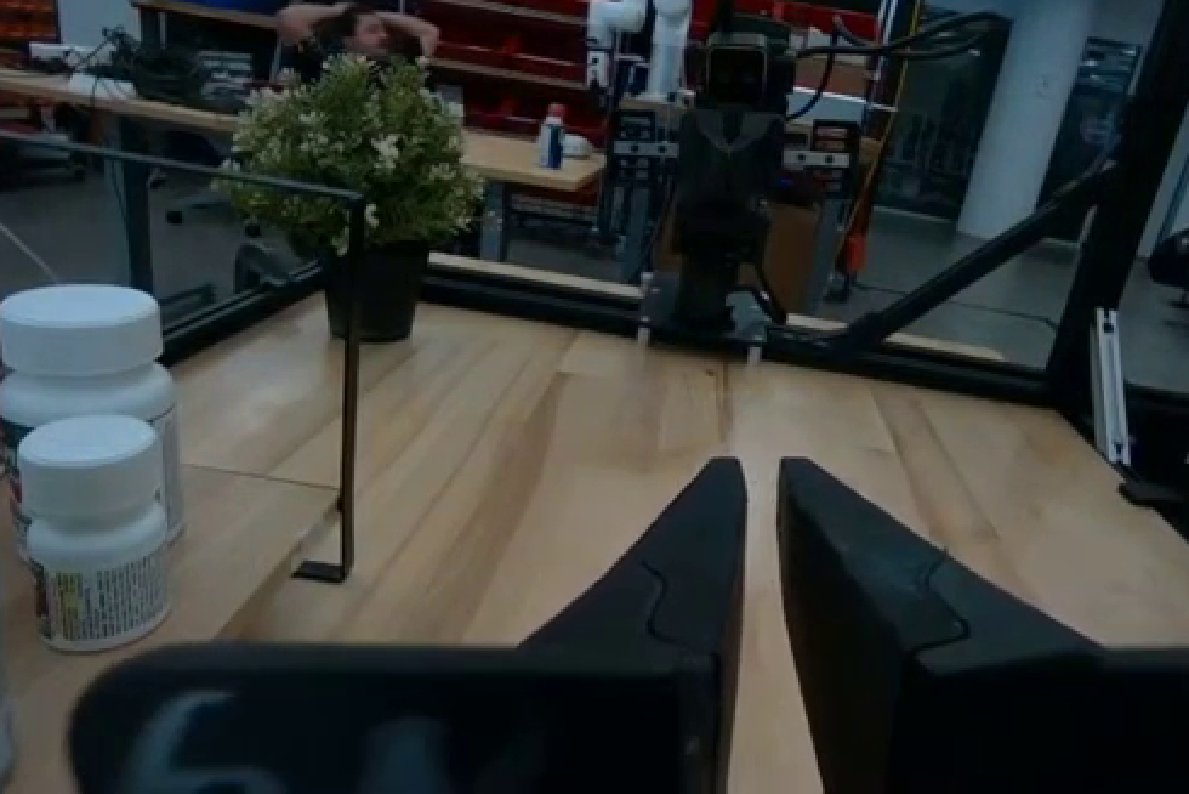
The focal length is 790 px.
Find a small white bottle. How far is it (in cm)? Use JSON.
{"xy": [90, 457], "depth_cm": 22.8}
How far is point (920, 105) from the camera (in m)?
5.233
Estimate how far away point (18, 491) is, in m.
0.245
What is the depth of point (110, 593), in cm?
24.3
